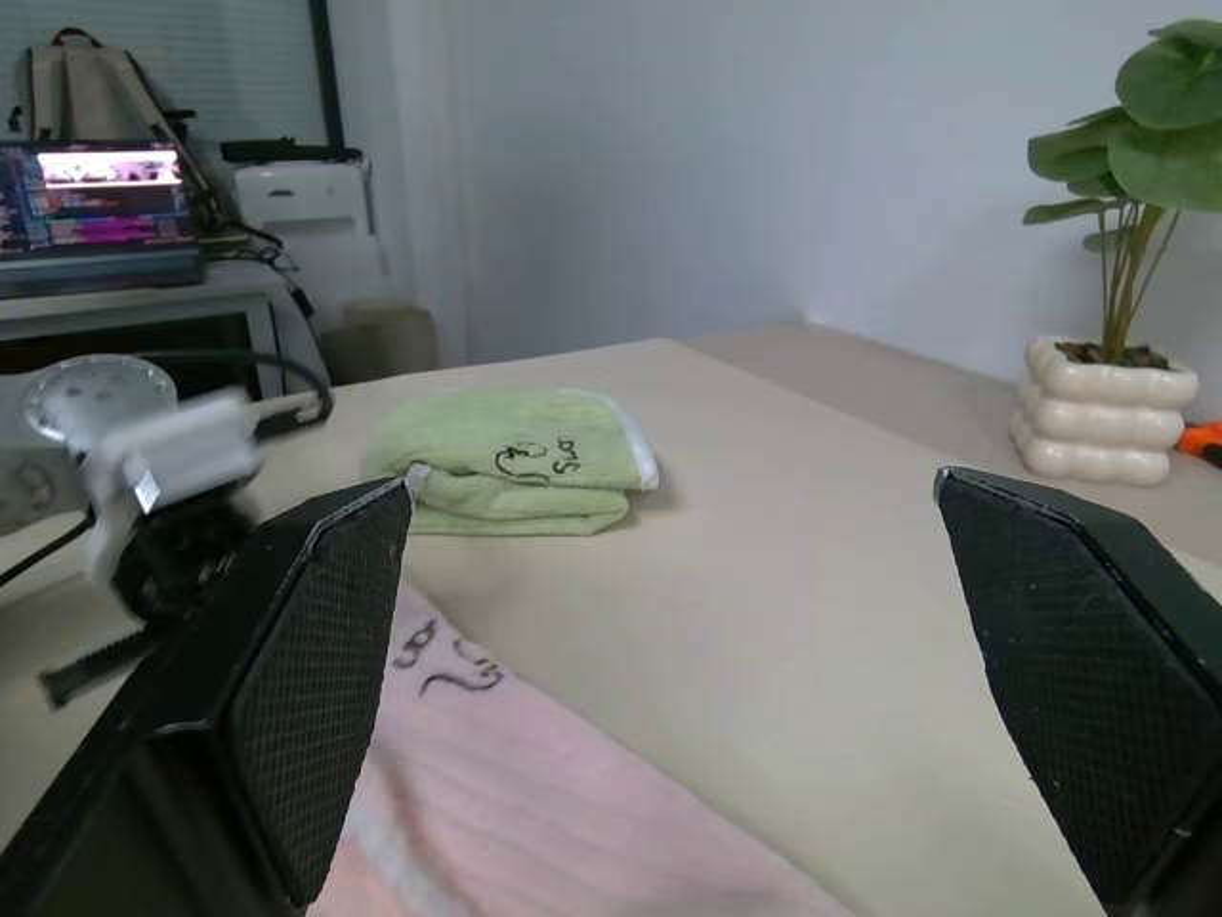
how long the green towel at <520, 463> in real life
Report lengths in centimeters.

16.8 cm

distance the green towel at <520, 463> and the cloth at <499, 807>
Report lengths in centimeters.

21.4 cm

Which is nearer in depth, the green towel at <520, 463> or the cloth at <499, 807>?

the cloth

